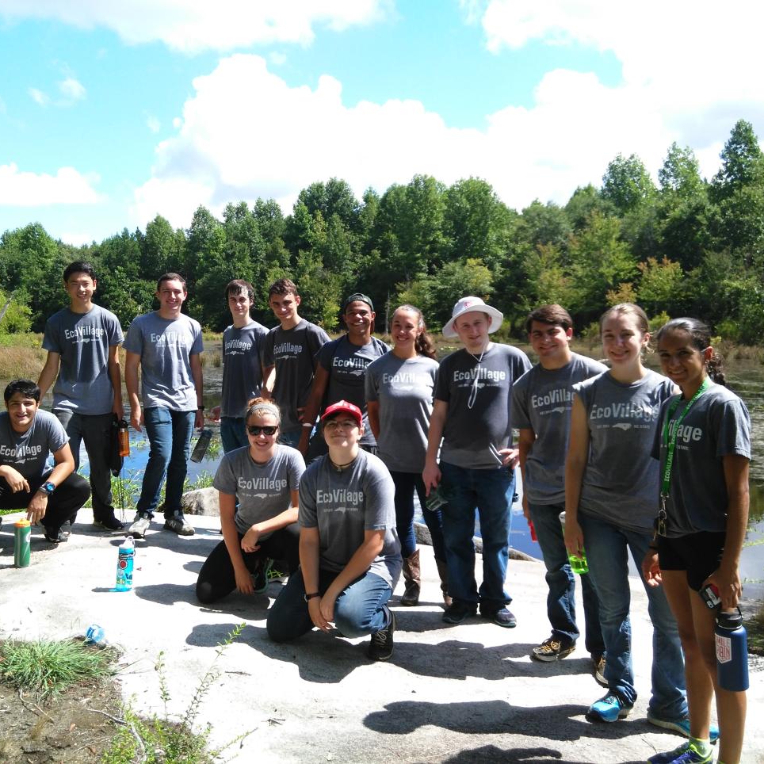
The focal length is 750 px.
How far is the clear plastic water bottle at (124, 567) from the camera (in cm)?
452.0
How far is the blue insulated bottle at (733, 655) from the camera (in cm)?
250.8
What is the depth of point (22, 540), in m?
4.910
